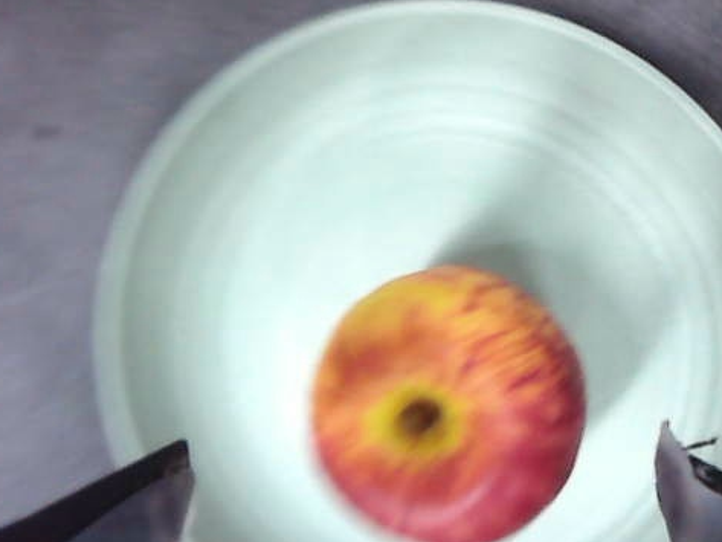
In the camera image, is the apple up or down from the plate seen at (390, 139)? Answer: Down
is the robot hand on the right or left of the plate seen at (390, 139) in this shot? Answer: Right
